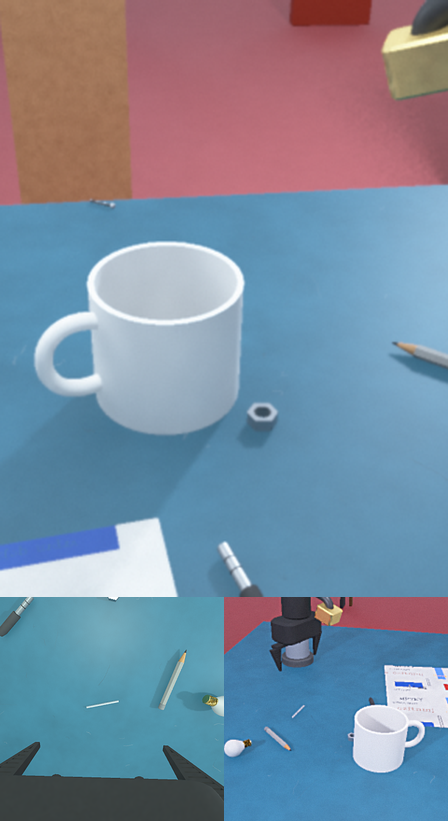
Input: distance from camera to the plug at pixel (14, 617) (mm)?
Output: 171 mm
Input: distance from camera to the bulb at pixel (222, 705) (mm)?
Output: 212 mm
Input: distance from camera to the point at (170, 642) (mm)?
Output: 200 mm
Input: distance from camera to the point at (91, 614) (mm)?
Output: 182 mm
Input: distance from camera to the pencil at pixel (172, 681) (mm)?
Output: 213 mm
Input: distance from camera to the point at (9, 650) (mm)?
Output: 194 mm
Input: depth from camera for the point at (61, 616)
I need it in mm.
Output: 182 mm
